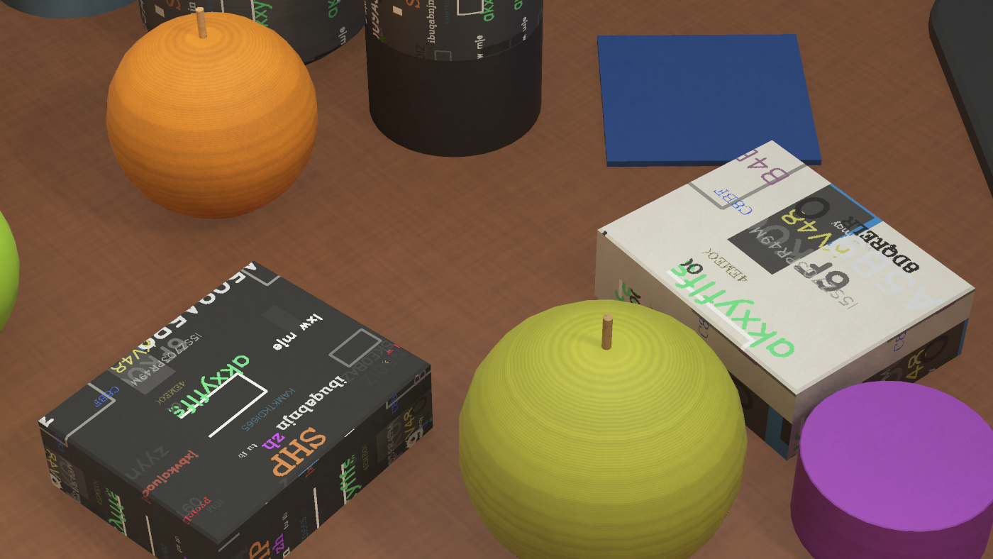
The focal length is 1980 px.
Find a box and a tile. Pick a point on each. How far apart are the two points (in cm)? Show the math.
Box: at (239, 423), depth: about 53.9 cm
Tile: at (703, 98), depth: about 68.7 cm
Difference in the image plane: about 17.5 cm
Depth difference = 68.7 - 53.9 = 14.8 cm
Total distance = sqrt(difference in the image plane^2 + depth difference^2) = sqrt(17.5^2 + 14.8^2) = 22.9 cm
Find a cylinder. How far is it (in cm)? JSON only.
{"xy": [894, 475], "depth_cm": 52.7}
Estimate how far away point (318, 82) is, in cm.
69.8
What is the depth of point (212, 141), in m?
0.603
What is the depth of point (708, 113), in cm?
68.1
